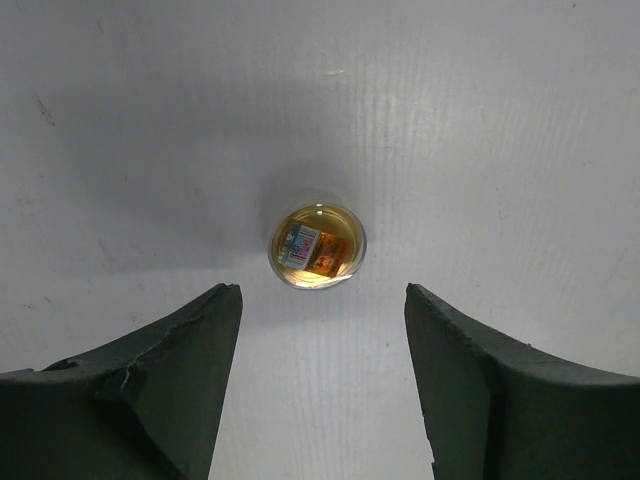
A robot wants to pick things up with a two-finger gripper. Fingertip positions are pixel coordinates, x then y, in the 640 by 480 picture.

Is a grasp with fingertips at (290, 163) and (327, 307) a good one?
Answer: Yes

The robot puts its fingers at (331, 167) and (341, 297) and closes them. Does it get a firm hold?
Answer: Yes

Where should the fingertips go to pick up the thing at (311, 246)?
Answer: [[243, 265], [385, 215]]

